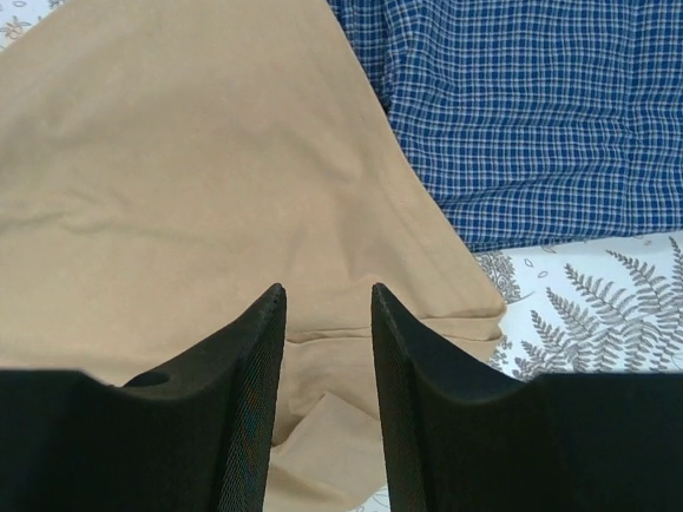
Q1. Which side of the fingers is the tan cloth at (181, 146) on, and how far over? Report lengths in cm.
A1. 9.2 left

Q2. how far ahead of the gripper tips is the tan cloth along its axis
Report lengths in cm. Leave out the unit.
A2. 14.3

